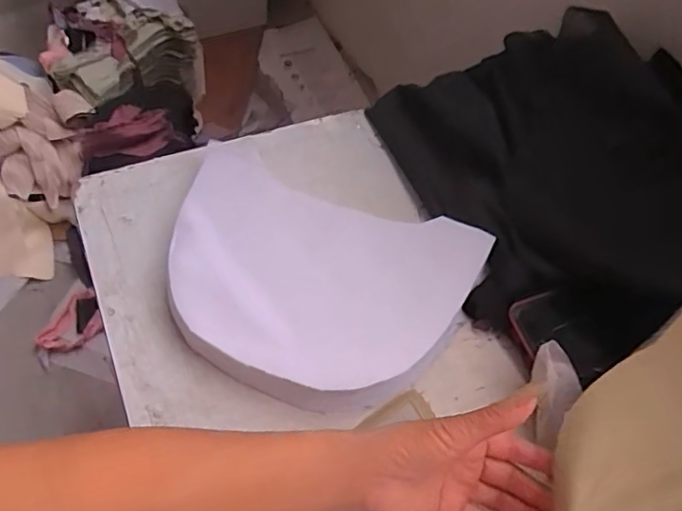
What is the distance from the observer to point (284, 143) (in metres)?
0.615

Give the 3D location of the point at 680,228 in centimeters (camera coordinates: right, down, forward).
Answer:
(31.8, -2.4, 55.0)

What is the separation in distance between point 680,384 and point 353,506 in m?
0.234

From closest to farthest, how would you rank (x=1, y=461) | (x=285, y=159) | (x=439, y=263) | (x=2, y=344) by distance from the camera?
(x=1, y=461)
(x=439, y=263)
(x=285, y=159)
(x=2, y=344)

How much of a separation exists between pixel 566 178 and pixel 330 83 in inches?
33.35

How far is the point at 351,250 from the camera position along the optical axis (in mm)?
496

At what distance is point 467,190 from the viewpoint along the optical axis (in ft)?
1.851

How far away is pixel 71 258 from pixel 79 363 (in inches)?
7.84

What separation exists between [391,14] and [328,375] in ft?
3.544

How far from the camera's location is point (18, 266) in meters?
0.957

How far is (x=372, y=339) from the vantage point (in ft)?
1.494

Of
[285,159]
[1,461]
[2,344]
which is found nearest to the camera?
[1,461]

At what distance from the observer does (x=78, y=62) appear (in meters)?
0.974

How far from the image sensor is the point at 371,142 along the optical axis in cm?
62.7

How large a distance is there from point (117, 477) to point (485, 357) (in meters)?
0.310

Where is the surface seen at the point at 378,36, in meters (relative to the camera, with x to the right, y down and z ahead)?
(0.083, -0.494, 1.312)

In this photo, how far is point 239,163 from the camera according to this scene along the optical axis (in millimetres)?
536

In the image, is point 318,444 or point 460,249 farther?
point 460,249

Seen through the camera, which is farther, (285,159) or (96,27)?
(96,27)

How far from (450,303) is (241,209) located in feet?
0.653

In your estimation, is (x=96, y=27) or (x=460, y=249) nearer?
(x=460, y=249)

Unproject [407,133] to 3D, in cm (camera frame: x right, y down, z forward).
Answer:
(7.0, -13.1, 62.2)

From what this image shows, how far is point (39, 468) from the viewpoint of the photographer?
0.314 metres
